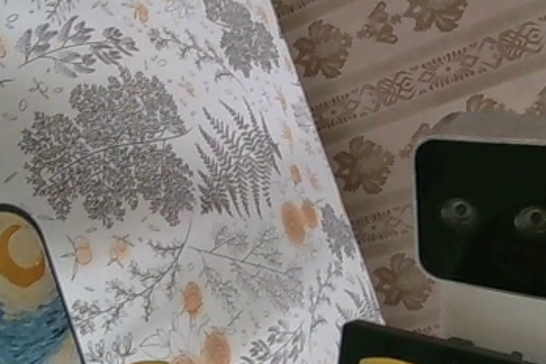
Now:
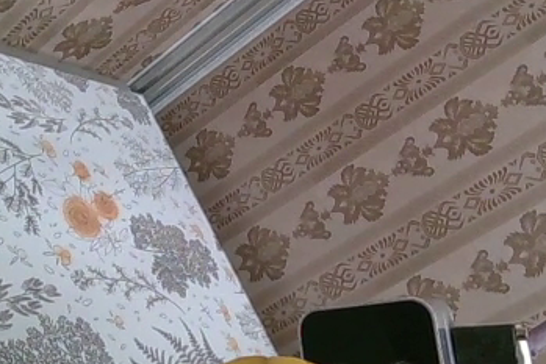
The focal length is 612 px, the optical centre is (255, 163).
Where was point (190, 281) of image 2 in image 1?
[253, 63]
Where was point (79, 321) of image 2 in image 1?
[154, 79]
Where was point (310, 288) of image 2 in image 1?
[365, 91]
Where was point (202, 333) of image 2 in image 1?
[262, 116]
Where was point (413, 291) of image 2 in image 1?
[472, 109]
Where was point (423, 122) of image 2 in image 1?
out of view
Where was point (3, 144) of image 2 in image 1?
out of view
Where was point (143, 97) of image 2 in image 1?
out of view
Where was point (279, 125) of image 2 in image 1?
out of view
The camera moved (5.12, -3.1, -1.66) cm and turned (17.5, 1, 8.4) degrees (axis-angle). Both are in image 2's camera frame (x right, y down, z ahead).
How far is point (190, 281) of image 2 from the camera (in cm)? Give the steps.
Match in image 1: (253, 63)
Lens distortion: small
With the camera's turn undone = (253, 63) rotated by (-17.5, -1, -8.4) degrees = (242, 253)
Parallax in x = 242 - 190 = 52 px
Pixels from centre = 242 - 255 = -13 px
Depth = (focal length * move right - pixels from centre * move ahead) / parallax = (612 * 5.12 - (-13) * (-1.66)) / 52 = (3133.44 - 21.58) / 52 = 3111.86 / 52 = 59.8 cm
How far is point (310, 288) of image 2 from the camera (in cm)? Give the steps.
Match in image 1: (365, 91)
Lens distortion: small
With the camera's turn undone = (365, 91) rotated by (-17.5, -1, -8.4) degrees = (357, 264)
Parallax in x = 357 - 310 = 47 px
Pixels from centre = 357 - 255 = 102 px
Depth = (focal length * move right - pixels from centre * move ahead) / parallax = (612 * 5.12 - 102 * (-1.66)) / 47 = (3133.44 - (-169.32)) / 47 = 3302.76 / 47 = 70.3 cm
